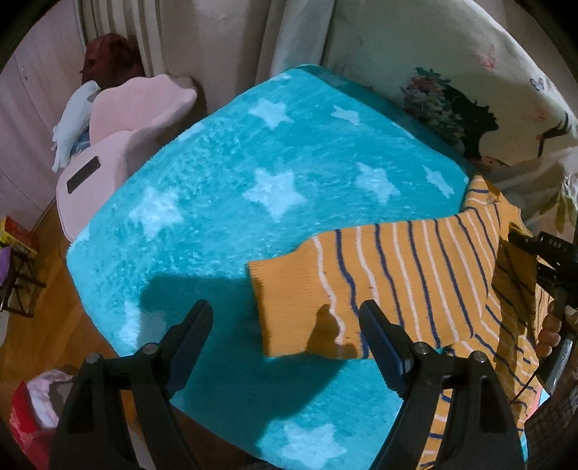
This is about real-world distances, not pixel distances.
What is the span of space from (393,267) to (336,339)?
84 millimetres

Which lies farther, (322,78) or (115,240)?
(322,78)

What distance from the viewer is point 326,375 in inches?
5.95

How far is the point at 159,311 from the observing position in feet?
0.497

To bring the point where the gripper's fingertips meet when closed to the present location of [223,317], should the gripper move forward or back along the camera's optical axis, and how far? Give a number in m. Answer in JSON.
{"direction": "forward", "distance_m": 0.028}

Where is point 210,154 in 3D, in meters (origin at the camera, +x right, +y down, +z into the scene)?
(-0.079, -0.091, 0.210)

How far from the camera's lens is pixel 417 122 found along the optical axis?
293mm

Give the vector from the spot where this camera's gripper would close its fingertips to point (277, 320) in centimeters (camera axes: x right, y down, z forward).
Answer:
(-0.6, 2.1, 2.3)

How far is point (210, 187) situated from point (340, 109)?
21.8 centimetres

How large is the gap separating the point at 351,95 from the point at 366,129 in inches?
3.75

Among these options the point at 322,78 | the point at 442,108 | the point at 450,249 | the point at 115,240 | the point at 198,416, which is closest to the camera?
the point at 198,416

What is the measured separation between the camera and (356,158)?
237mm

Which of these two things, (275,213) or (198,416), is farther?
(275,213)

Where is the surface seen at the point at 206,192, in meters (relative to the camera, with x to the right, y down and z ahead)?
(-0.075, -0.047, 0.196)

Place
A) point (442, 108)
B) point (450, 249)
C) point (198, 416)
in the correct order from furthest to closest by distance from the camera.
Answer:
1. point (442, 108)
2. point (450, 249)
3. point (198, 416)

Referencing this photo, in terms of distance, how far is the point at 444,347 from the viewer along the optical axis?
0.546 ft

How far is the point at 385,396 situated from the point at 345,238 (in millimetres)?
148

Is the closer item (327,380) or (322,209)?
(327,380)

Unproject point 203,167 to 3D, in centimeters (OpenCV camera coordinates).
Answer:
(-8.4, -7.5, 20.4)

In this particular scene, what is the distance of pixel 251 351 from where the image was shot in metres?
0.152

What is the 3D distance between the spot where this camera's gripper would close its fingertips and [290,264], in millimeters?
42

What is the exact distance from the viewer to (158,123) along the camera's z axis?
1.440ft

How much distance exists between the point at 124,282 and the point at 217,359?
103 mm

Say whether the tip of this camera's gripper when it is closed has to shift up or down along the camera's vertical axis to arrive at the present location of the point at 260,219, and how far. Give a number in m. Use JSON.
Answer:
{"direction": "up", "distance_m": 0.055}

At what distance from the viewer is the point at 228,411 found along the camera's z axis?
0.130 m

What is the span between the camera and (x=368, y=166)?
0.773ft

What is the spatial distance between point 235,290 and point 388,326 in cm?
11.8
